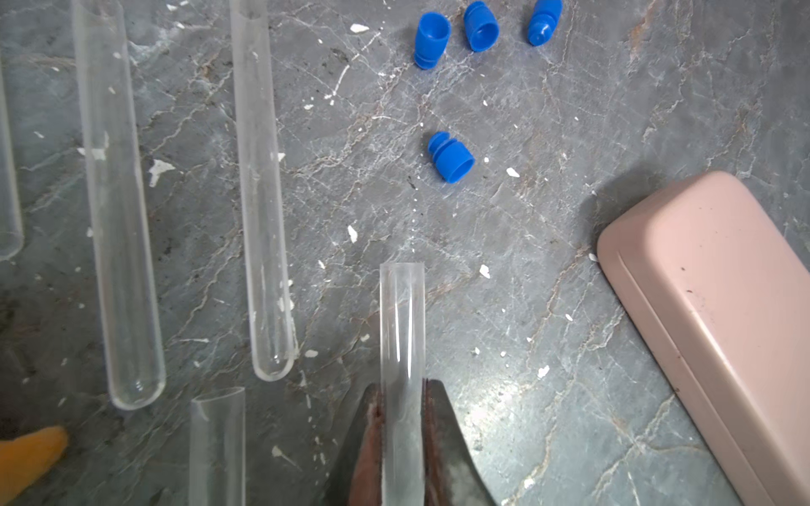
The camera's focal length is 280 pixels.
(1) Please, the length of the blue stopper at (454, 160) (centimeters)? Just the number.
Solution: 2.2
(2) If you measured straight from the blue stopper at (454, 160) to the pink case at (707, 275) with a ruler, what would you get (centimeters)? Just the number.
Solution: 11.2
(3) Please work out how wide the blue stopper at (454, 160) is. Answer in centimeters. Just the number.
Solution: 1.4
